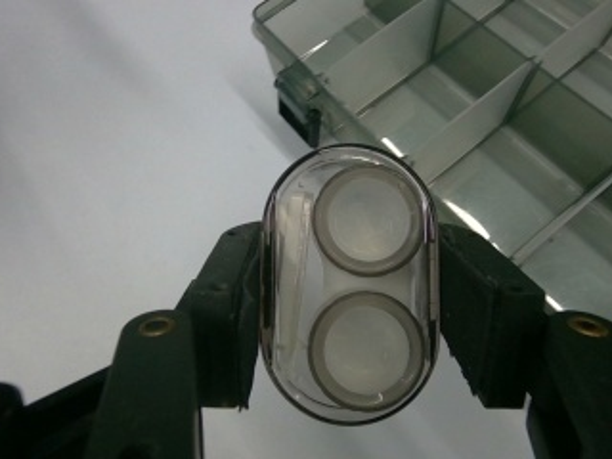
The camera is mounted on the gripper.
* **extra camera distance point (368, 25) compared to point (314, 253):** 0.13 m
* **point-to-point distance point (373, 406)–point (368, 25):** 0.20 m
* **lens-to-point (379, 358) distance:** 0.08 m
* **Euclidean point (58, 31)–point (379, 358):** 0.27 m
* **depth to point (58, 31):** 0.25 m
